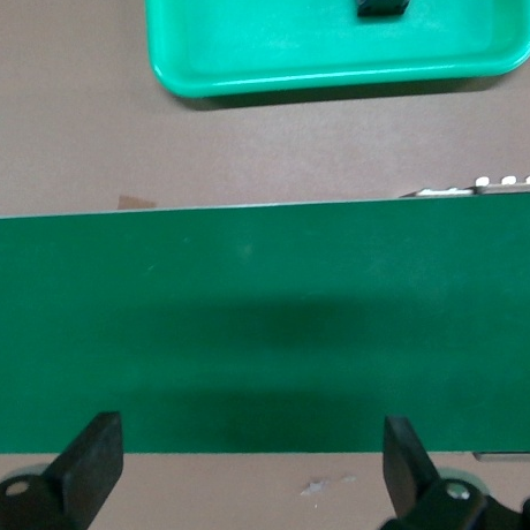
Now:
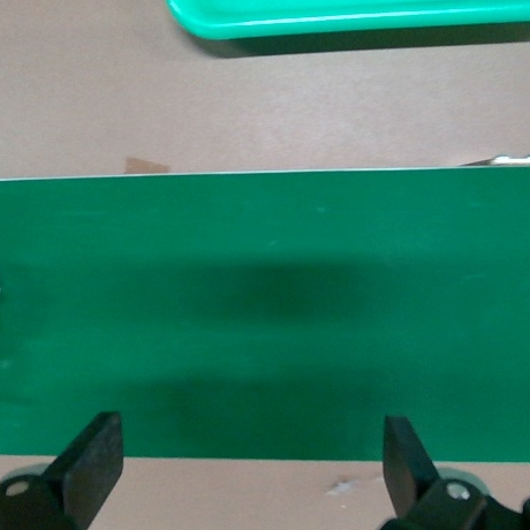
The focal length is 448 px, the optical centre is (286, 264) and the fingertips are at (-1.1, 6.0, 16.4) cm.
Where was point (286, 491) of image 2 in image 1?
[264, 492]
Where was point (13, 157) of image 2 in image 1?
[22, 197]
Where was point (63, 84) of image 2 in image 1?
[66, 135]
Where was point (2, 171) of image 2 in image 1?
[13, 208]
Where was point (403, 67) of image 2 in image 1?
[352, 115]
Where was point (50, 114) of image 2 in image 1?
[54, 160]
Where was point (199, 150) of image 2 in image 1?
[182, 188]
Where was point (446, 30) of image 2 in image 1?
[386, 86]
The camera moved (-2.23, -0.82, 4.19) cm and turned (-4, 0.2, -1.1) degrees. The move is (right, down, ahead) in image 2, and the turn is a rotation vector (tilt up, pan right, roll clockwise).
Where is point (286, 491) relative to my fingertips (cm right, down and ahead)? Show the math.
Same point in image 1: (264, 492)
Lens distortion: small
Without the rotation = (264, 492) rotated by (4, -0.2, 1.1) degrees = (259, 453)
Disparity in y = 453 - 491 = -38 px
Pixels from centre = 453 - 264 = 189 px
Depth = (focal length * move down - pixels from centre * move ahead) / disparity = (448 * (-0.82) - 189 * 4.19) / (-38) = (-367.36 - 791.91) / (-38) = -1159.27 / (-38) = 30.5 cm
Right of the camera = (x - centre x) * depth / focal length = (286 - 286) * 30.5 / 448 = 0.0 cm
Down from the camera = (y - centre y) * depth / focal length = (491 - 264) * 30.5 / 448 = 15.5 cm
From the fingertips = (right, down, depth) - fingertips = (0.0, 15.5, 30.5) - (-1.1, 6.0, 16.4) = (1.1, 9.5, 14.1) cm
Would the fingertips close on that exact spot? no
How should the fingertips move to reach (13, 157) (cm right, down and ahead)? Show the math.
Same point in image 1: (22, 197)
Lens distortion: small
Without the rotation = (22, 197) rotated by (4, -0.2, 1.1) degrees = (18, 159)
Disparity in x = 18 - 13 = 5 px, too small to triangulate
Depth by eye ≈ 29.1 cm
Right of the camera ≈ -18.0 cm
Down from the camera ≈ -7.1 cm
From the fingertips = (right, down, depth) - fingertips = (-18.0, -7.1, 29.1) - (-1.1, 6.0, 16.4) = (-16.9, -13.1, 12.7) cm
Would the fingertips close on that exact spot? no
